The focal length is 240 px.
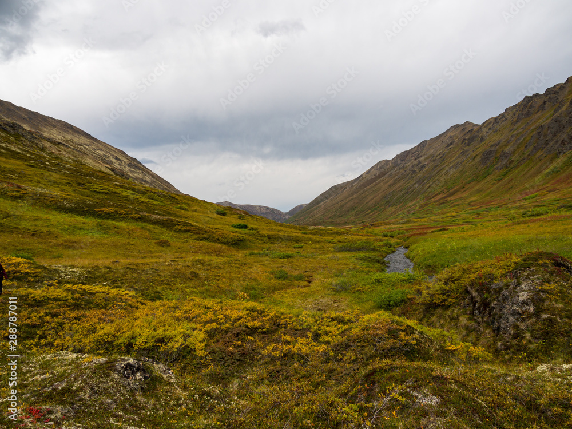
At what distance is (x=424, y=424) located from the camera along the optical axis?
23.9 feet

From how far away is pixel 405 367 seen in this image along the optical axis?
10180mm

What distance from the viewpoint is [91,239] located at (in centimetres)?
3709

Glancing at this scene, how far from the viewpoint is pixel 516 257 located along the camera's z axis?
18.0 metres

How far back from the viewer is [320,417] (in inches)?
345

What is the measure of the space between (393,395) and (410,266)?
121 feet

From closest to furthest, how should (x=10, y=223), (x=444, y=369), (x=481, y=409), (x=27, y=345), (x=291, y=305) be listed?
1. (x=481, y=409)
2. (x=444, y=369)
3. (x=27, y=345)
4. (x=291, y=305)
5. (x=10, y=223)

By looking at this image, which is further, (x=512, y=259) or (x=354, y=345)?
(x=512, y=259)

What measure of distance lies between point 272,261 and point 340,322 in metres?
27.8

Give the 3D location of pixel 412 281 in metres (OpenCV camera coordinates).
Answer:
(15.10, 8.05, 29.23)

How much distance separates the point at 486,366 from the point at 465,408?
4.28 m

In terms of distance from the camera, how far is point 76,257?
29.4 metres

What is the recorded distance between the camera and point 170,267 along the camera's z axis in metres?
29.9

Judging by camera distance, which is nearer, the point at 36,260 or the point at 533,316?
the point at 533,316

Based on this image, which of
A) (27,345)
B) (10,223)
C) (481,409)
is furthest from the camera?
(10,223)

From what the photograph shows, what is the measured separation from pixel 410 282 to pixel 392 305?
7.26 m

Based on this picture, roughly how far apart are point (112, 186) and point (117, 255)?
183ft

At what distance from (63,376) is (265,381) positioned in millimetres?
8138

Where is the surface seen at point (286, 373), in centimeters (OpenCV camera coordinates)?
(1, 795, 1223)

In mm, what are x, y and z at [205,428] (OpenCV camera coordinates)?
(-2706, 7142, 8164)

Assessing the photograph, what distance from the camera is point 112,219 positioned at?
49.8 metres

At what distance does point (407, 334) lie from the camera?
43.6ft

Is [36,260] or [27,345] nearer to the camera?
[27,345]
